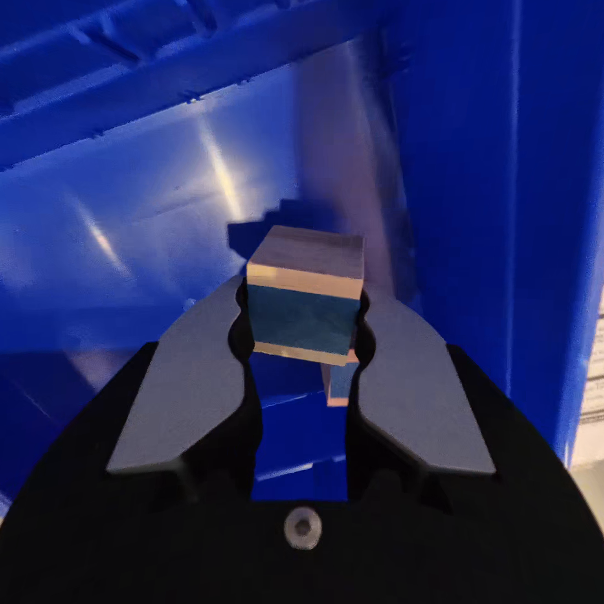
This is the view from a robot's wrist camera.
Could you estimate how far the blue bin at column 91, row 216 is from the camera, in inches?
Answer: 6.3 in
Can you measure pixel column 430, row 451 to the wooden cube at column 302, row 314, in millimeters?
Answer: 61 mm
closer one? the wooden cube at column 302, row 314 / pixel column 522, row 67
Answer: Pixel column 522, row 67
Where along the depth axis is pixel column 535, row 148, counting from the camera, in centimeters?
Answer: 8.0 cm
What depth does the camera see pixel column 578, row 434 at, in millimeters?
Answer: 263 mm
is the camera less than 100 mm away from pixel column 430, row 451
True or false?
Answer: True
